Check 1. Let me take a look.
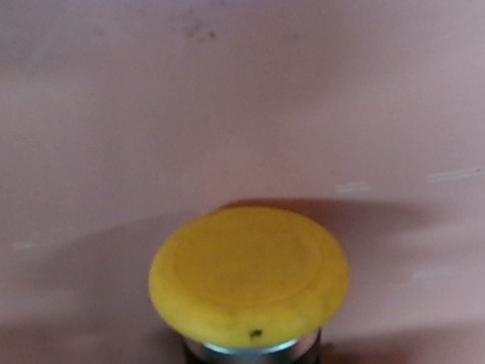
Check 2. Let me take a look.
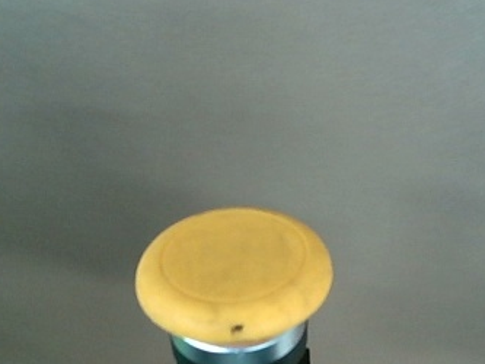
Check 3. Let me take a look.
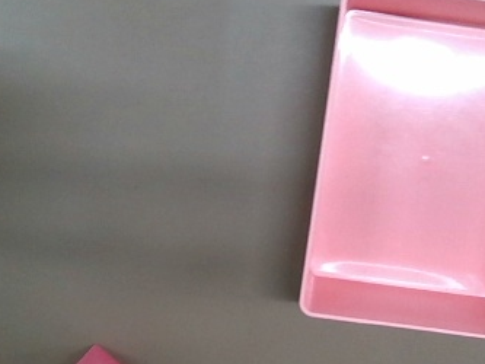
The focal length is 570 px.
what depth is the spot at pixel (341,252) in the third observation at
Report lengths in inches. In camera coordinates, the spot at pixel (341,252) in the third observation has a depth of 25.4 in.
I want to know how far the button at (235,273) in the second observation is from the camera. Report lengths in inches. From the lens, the button at (235,273) in the second observation is about 4.4 in away.
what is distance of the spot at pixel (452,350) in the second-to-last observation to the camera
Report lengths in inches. Along the camera's viewing axis, the spot at pixel (452,350) in the second-to-last observation is 10.9 in out.
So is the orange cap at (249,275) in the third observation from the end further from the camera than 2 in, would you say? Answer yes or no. Yes
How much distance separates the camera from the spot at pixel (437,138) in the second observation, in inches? The spot at pixel (437,138) in the second observation sits 9.8 in from the camera.
